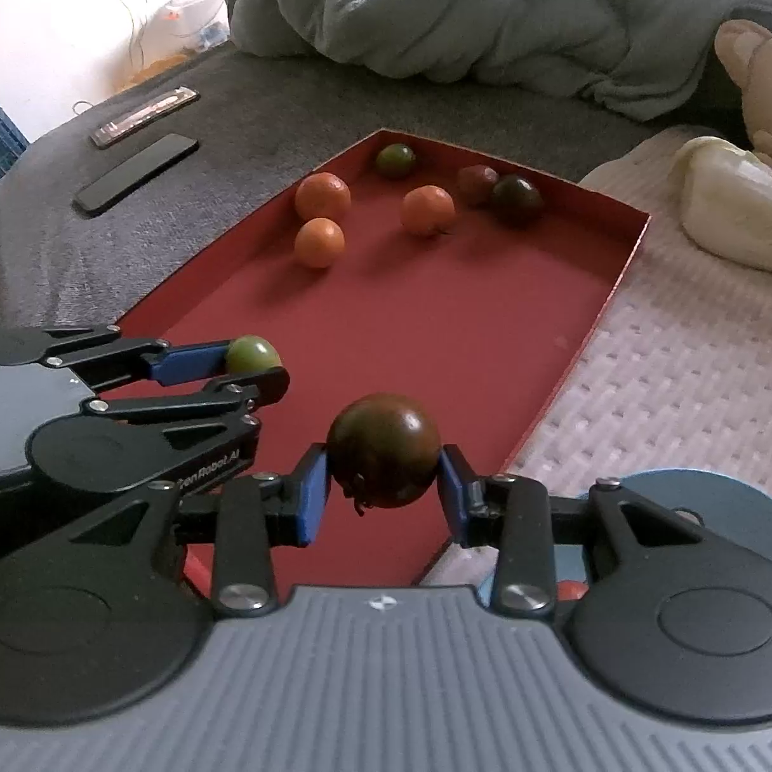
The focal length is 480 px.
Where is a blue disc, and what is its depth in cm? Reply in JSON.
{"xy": [723, 506], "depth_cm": 17.9}
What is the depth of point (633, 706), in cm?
3.5
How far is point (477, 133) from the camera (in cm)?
41.9
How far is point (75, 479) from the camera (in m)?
0.104
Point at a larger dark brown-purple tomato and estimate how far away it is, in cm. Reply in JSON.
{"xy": [385, 450], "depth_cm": 12.9}
